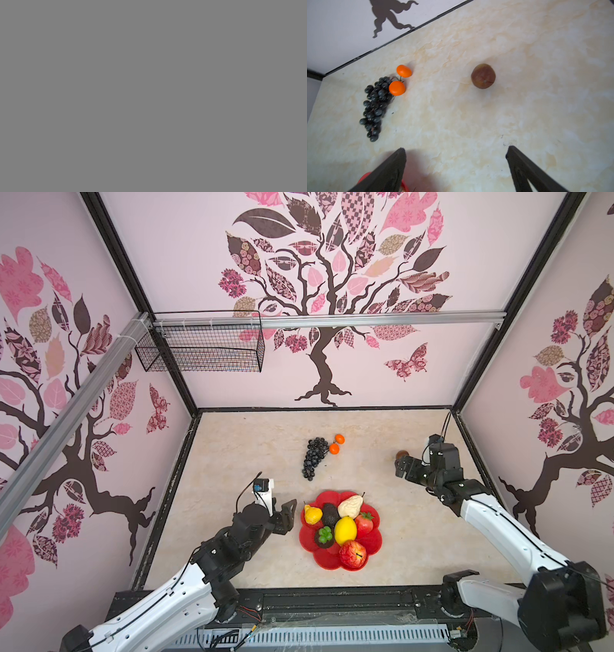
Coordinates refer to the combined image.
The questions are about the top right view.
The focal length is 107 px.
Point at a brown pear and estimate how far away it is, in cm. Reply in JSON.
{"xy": [483, 76], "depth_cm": 22.0}
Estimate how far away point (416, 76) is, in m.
0.344
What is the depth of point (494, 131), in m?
0.223
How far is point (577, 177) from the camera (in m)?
0.165
